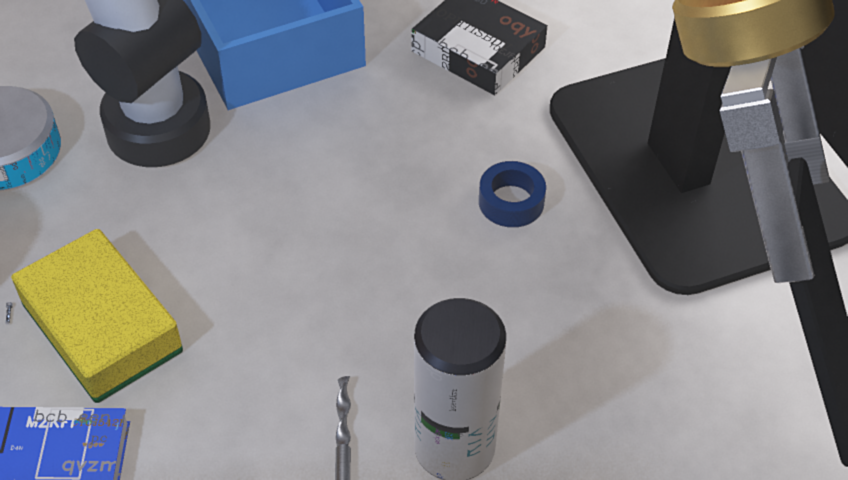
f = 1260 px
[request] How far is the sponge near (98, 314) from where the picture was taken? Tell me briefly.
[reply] I'd estimate 84.5 centimetres.
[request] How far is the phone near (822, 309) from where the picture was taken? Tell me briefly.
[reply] I'd estimate 62.8 centimetres.
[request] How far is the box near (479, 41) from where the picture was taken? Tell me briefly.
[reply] I'd estimate 102.8 centimetres.
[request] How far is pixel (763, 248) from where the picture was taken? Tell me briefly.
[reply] I'd estimate 91.6 centimetres.
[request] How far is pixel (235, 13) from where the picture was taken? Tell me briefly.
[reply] I'd estimate 108.2 centimetres.
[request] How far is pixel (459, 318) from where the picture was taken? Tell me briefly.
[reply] I'd estimate 72.4 centimetres.
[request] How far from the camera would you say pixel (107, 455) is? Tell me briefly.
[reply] Depth: 79.9 centimetres.
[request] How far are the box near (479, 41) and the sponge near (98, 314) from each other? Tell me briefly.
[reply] Around 38.4 centimetres, point to point.
